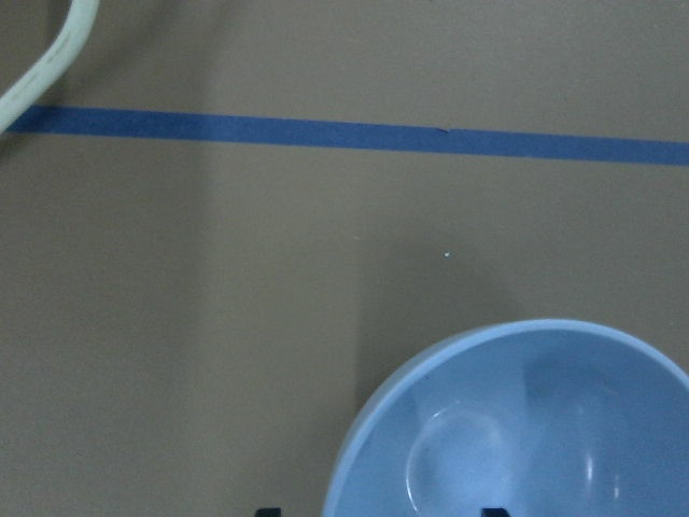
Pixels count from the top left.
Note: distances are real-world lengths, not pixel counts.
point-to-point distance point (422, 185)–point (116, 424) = 15 centimetres
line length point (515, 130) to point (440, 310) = 8 centimetres
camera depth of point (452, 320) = 20 centimetres
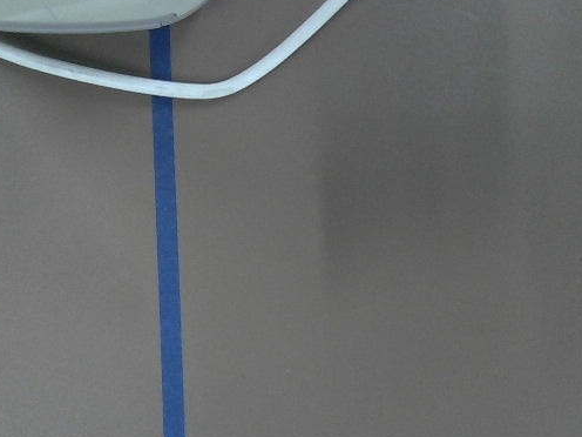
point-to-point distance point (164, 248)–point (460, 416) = 17 centimetres
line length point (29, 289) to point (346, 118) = 17 centimetres
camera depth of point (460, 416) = 28 centimetres
